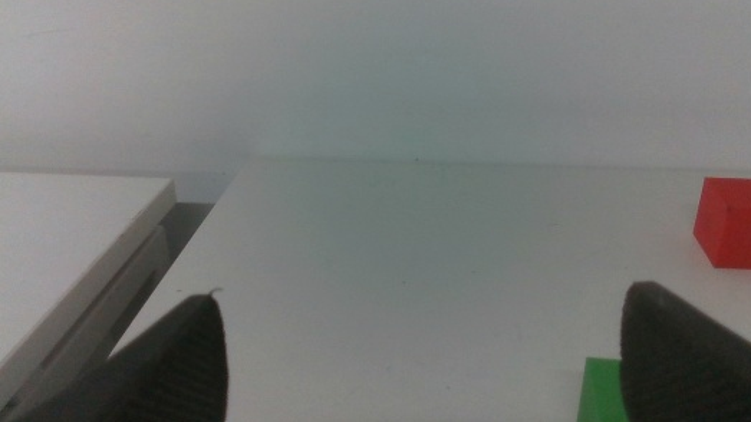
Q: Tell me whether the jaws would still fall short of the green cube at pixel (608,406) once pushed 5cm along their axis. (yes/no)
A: yes
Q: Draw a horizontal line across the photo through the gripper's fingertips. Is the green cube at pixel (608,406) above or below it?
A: below
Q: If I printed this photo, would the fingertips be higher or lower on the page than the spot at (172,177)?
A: lower
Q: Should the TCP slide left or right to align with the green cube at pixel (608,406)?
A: right
